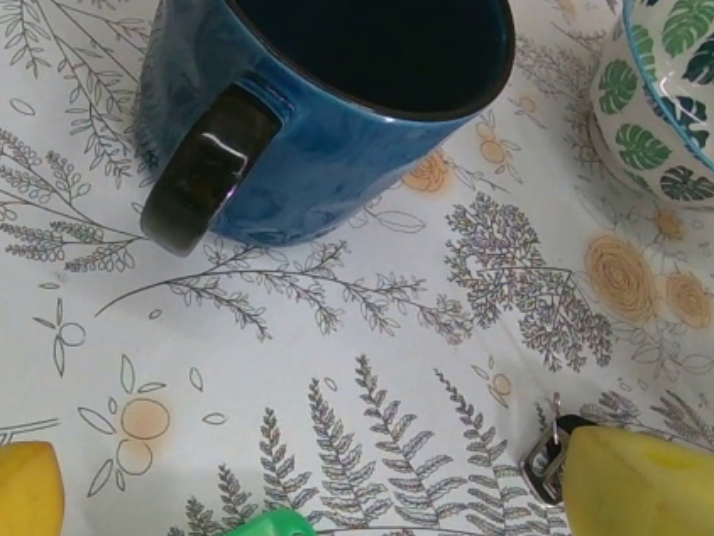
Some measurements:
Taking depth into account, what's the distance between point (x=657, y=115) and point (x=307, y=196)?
~6 in

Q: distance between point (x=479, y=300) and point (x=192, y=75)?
~6 in

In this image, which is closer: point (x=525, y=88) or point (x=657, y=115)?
point (x=657, y=115)

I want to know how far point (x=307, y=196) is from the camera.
~7 in

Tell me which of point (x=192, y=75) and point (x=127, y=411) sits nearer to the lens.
point (x=192, y=75)

